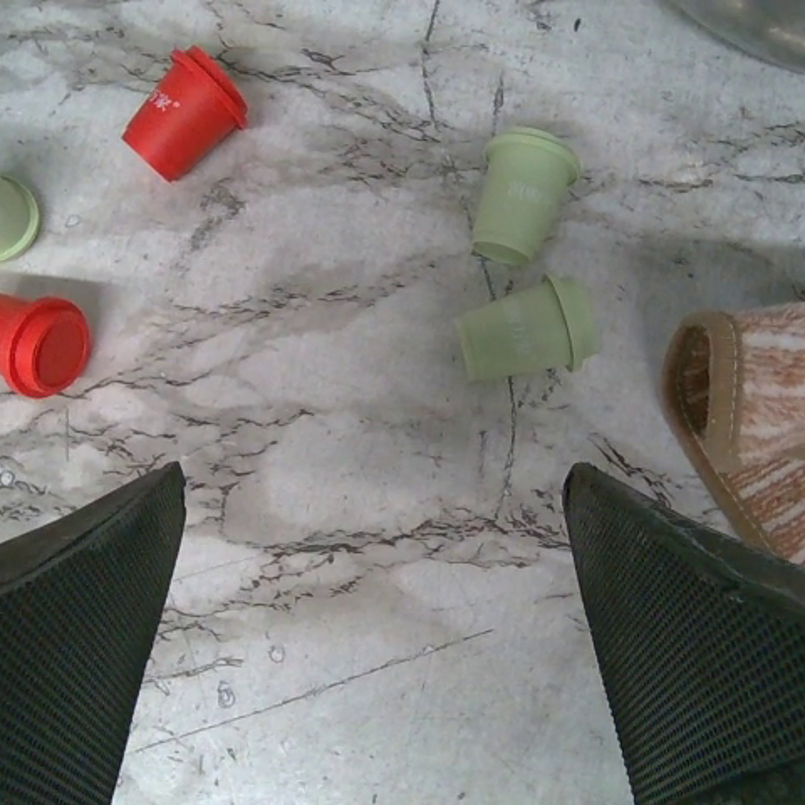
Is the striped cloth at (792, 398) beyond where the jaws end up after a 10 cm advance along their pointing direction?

No.

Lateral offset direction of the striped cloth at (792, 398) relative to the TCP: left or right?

Right.

